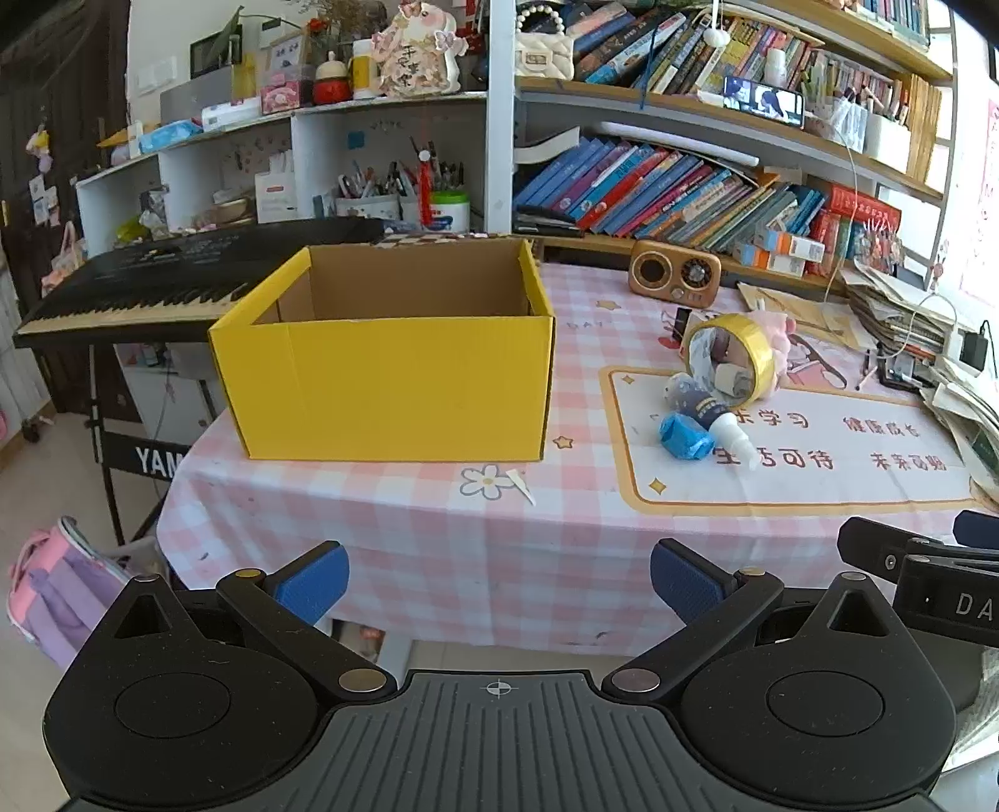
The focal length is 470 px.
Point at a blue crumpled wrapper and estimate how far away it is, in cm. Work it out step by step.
Pixel: (685, 435)
Opposite edges: (669, 454), (699, 424)
Span in pixels = sqrt((699 - 669)^2 + (454 - 424)^2) = 42 px
Real span ≈ 3.3 cm
Distance = focal length * real span / span in pixels = 470 * 3.3 / 42 = 36.9 cm
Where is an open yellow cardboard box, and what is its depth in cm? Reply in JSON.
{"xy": [388, 388], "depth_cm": 30.0}
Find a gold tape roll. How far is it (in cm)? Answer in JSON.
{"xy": [730, 356], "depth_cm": 42.1}
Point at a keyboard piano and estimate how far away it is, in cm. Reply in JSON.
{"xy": [156, 281], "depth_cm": 66.0}
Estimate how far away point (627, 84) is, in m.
0.642
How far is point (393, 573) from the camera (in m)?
0.356
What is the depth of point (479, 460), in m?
0.343
